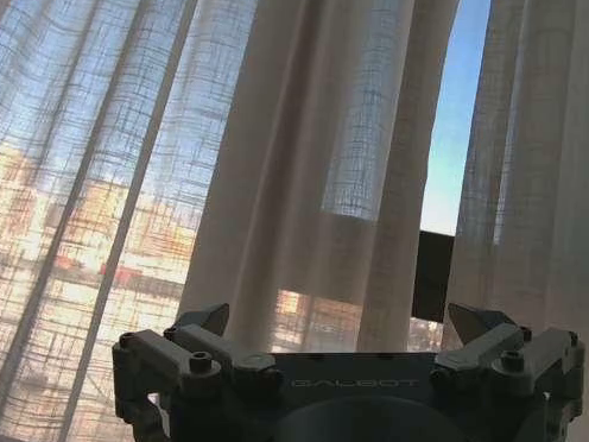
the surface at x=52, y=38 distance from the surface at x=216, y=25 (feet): 4.3
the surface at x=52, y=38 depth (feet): 12.4
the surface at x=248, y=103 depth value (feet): 11.6
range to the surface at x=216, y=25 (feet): 12.1
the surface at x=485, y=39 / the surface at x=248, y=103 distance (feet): 6.0
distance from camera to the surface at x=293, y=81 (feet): 11.7
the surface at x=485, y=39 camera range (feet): 11.0
